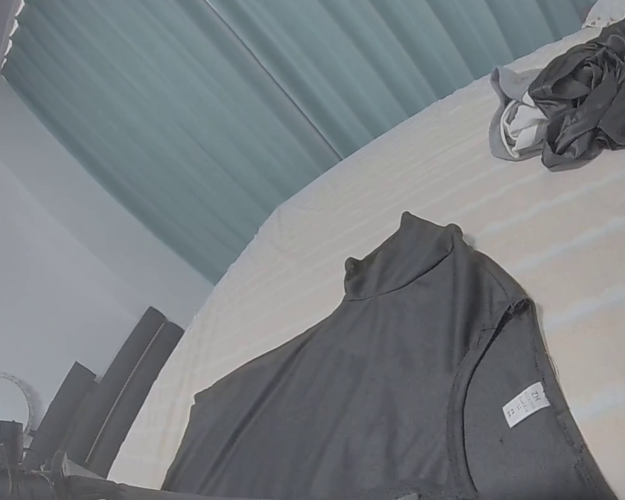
**Question:** From the camera's point of view, how much farther is the spot at pixel 338,129 than the spot at pixel 243,409?
(a) 0.76 meters
(b) 1.31 meters
**Answer:** b

**Question:** How far does the camera sit from the spot at pixel 498,306?
(a) 0.46 meters
(b) 0.24 meters
**Answer:** b

**Question:** Say the depth of the spot at pixel 157,214.
(a) 2.62 meters
(b) 5.52 meters
(c) 11.67 meters
(d) 24.64 meters
**Answer:** a

